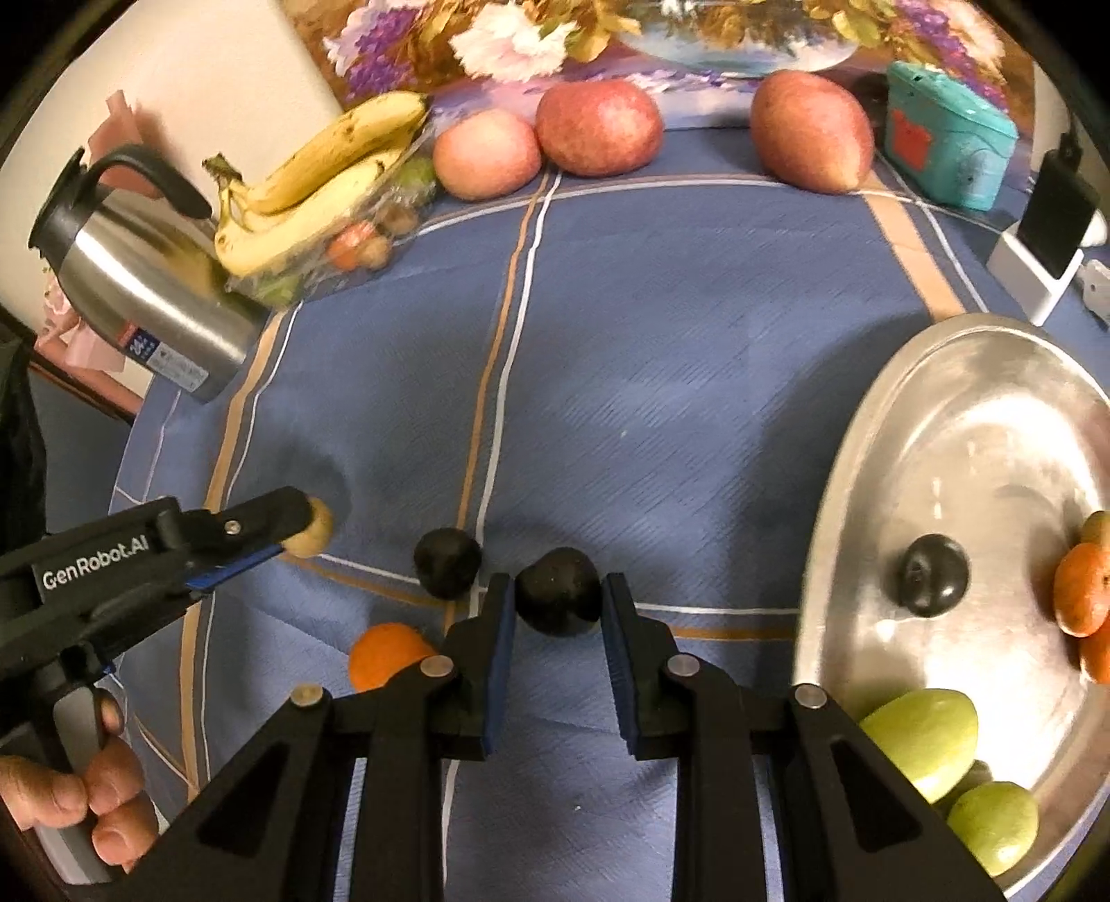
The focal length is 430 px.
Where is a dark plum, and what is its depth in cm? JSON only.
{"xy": [559, 601], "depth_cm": 11.2}
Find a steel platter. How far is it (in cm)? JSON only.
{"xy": [868, 445], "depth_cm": 9.5}
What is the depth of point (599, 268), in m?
0.184
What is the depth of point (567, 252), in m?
0.194
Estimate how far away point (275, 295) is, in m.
0.261
